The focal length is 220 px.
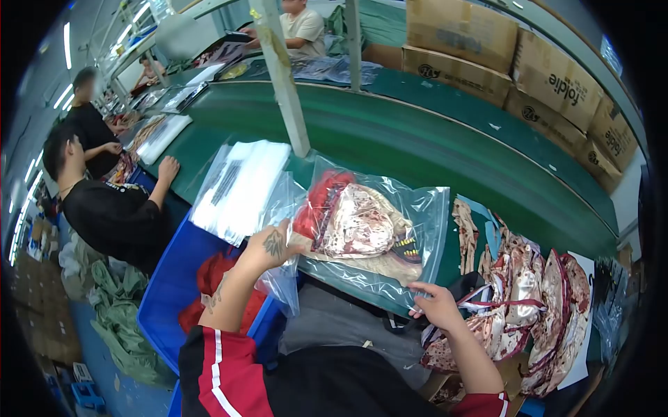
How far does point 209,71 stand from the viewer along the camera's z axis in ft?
4.042

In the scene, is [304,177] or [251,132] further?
[251,132]

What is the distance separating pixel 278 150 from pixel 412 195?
0.439 metres

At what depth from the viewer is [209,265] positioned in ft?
2.751

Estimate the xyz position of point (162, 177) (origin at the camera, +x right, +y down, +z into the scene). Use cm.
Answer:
(-66.1, -14.6, 65.6)

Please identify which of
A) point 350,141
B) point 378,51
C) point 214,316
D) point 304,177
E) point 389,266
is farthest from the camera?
point 378,51

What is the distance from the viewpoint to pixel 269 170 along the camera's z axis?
634mm

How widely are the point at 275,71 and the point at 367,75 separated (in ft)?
2.253

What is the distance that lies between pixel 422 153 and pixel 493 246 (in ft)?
1.170

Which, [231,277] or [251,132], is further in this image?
[251,132]

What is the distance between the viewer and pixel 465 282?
41.5cm

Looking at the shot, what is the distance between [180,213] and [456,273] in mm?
988

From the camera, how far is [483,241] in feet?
1.567

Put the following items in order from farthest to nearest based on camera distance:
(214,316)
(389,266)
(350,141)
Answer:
(350,141) → (389,266) → (214,316)

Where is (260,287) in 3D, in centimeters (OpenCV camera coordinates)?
(-18.3, 19.9, 53.5)

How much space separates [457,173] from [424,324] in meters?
0.444

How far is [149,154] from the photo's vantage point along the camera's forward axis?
0.818m

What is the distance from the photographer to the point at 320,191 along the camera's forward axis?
0.495m

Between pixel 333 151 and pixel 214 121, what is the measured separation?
0.643 meters

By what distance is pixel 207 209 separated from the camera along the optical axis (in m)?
0.595

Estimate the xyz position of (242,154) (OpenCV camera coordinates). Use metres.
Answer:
(-0.296, -0.203, 0.678)

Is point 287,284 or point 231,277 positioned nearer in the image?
point 231,277

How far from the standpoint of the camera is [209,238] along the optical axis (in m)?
0.806
